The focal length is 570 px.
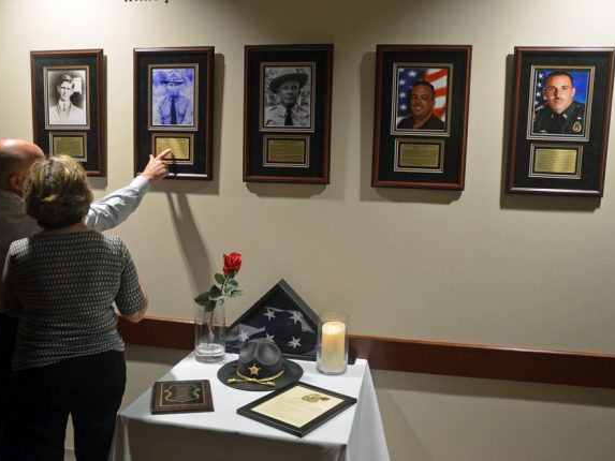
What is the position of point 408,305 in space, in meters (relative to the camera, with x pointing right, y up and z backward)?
(0.38, -0.28, -2.16)

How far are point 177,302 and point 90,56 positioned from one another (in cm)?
105

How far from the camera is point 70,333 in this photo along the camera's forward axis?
5.08 feet

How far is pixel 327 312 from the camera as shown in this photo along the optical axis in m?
2.13

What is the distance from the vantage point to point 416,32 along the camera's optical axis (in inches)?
80.0

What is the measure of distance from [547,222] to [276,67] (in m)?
1.14

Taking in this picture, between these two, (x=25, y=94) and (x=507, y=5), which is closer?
(x=507, y=5)

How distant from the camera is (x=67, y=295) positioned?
5.00 ft

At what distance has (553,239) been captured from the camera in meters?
2.03

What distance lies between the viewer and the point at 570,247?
2.03 meters

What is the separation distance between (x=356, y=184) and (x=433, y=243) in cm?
36

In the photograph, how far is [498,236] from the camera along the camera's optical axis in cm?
207

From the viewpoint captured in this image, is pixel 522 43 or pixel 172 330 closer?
pixel 522 43

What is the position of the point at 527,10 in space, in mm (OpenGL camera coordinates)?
(757, 759, -1965)

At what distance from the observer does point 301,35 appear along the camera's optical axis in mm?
2103

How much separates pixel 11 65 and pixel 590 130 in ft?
7.45

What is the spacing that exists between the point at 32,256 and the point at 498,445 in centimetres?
176

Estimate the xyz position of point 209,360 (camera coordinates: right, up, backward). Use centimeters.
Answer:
(-35, -47, -205)

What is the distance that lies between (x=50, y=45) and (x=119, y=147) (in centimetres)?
51

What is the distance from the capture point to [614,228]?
1995 mm
